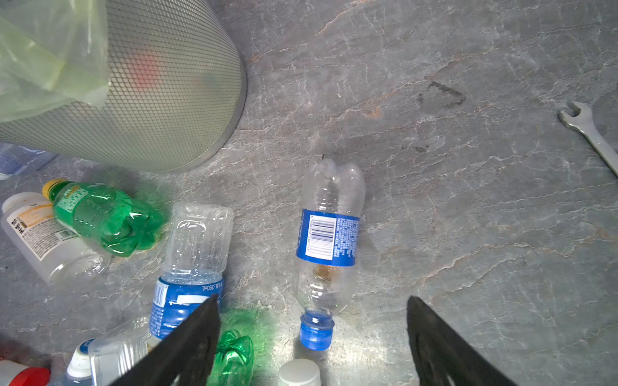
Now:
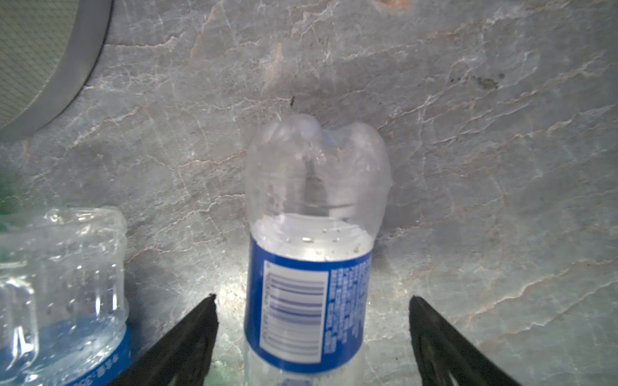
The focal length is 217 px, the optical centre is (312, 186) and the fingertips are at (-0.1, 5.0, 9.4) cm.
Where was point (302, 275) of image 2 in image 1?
[325, 219]
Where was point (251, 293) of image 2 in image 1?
[302, 232]
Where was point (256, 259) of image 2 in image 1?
[306, 216]
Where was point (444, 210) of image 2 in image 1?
[403, 214]
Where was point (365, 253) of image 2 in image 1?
[353, 216]
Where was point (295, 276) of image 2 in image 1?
[322, 219]
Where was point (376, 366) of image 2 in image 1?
[367, 312]
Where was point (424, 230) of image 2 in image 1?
[393, 224]
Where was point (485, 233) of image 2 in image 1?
[427, 227]
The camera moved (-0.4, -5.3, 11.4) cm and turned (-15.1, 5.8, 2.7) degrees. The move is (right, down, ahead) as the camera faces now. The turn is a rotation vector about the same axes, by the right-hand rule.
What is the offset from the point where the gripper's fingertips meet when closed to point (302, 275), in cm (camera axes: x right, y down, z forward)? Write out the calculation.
Match in image 1: (325, 219)
Lens distortion: small
Corrected for the turn = (325, 219) rotated by (15.1, -5.8, -2.7) degrees = (303, 161)
Disparity in y = 161 - 275 = -114 px
Pixels from centre = 161 - 186 = -25 px
Depth = (focal length × move down - pixels from centre × move ahead) / disparity = (217 × (-5.3) - (-25) × 11.4) / (-114) = (-1150.1 - (-285)) / (-114) = -865.1 / (-114) = 7.6 cm
Right of the camera ≈ -0.3 cm
Down from the camera ≈ 2.9 cm
From the fingertips = (right, down, depth) - fingertips = (-0.3, 2.9, 7.6) - (-0.1, 5.0, 9.4) = (-0.2, -2.1, -1.8) cm
Between the fingers? no
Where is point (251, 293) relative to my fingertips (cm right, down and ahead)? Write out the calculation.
Match in image 1: (302, 232)
Lens distortion: small
Corrected for the turn = (302, 232) rotated by (15.1, -5.8, -2.7) degrees = (281, 175)
Disparity in y = 175 - 293 = -118 px
Pixels from centre = 175 - 186 = -11 px
Depth = (focal length × move down - pixels from centre × move ahead) / disparity = (217 × (-5.3) - (-11) × 11.4) / (-118) = (-1150.1 - (-125.4)) / (-118) = -1024.7 / (-118) = 8.7 cm
Right of the camera ≈ -2.4 cm
Down from the camera ≈ 4.0 cm
From the fingertips = (right, down, depth) - fingertips = (-2.4, 4.0, 8.7) - (-0.1, 5.0, 9.4) = (-2.3, -1.0, -0.7) cm
Between the fingers? maybe
